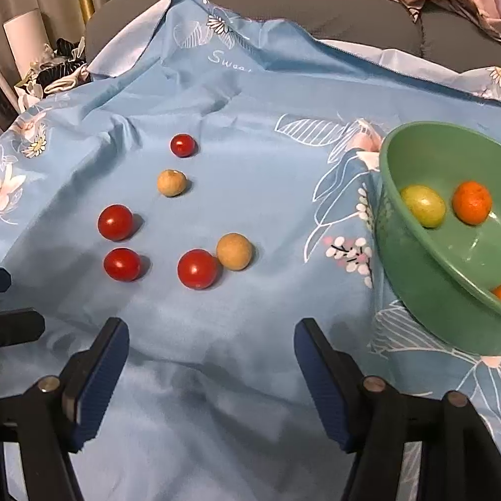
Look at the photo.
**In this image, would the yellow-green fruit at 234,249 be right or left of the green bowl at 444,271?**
left

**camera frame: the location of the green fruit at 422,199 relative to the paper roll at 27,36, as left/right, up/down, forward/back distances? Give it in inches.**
right by 36, down by 31 and back by 23

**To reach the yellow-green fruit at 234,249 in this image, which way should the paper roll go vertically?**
down

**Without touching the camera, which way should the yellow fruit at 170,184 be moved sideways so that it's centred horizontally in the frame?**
right

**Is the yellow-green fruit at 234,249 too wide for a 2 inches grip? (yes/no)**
no

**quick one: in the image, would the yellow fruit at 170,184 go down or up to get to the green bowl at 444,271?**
down

